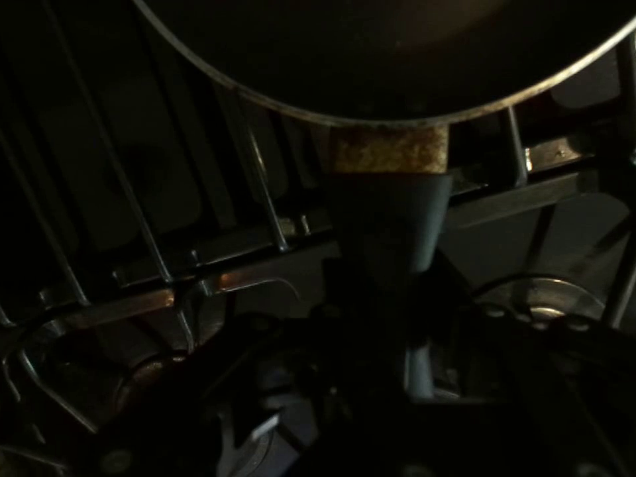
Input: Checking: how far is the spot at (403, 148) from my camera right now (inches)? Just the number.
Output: 6.1
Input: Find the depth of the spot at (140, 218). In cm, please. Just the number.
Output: 25.5
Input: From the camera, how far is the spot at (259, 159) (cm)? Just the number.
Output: 26.0
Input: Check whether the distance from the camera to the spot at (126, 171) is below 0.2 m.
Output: Nope.
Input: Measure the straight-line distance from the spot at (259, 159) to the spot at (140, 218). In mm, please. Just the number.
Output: 71
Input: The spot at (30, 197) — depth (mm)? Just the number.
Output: 272
